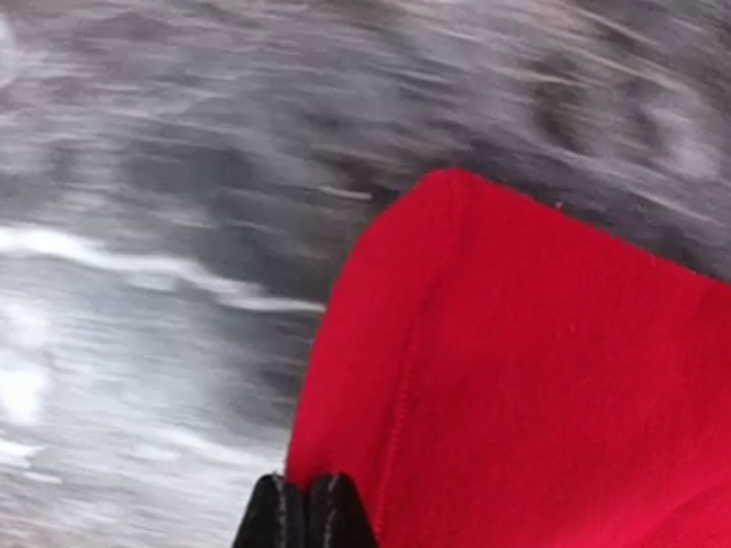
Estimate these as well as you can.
**From the red sock near (605, 420), how far is the spot at pixel (249, 6)?
A. 441 mm
B. 204 mm
C. 956 mm
D. 94 mm**
D

**From the spot at pixel (510, 362), how far is the spot at pixel (590, 74)?
A. 79 mm
B. 54 mm**
B

**From the spot at pixel (88, 22), how far is the spot at pixel (70, 498)?
A. 98 mm
B. 183 mm
C. 339 mm**
A

**From the spot at pixel (654, 170), how far is the spot at pixel (724, 469)?
A. 12 mm
B. 35 mm
C. 58 mm
D. 21 mm**
C

**Depth estimate for the spot at pixel (654, 170), please.
A. 117 mm
B. 60 mm**
A

**Where along the depth axis is the red sock near (605, 420), counting from the camera?
A. 486 mm
B. 106 mm
C. 228 mm
D. 1040 mm**
B

**Distance of the spot at pixel (724, 469) from the lens?
A. 174 mm
B. 110 mm**
B

**How far is the spot at pixel (70, 498) from me, looking through this camera?
A. 69 mm
B. 128 mm**
B

